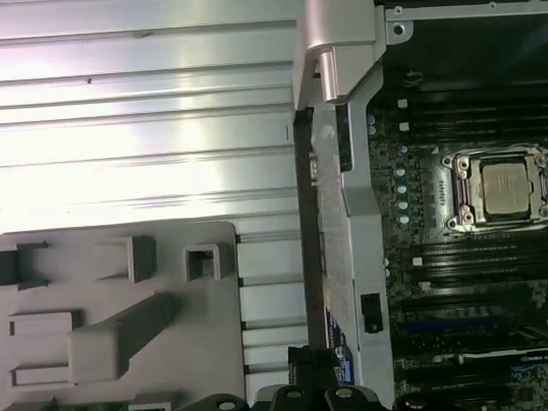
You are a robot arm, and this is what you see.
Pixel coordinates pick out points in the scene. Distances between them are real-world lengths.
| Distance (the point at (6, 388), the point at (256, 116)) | 32.9 cm |
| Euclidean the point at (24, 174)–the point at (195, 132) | 16.2 cm |
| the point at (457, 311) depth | 34.5 cm |
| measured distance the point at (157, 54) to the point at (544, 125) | 36.1 cm |
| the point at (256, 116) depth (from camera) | 37.7 cm |
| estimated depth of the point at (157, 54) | 38.2 cm |
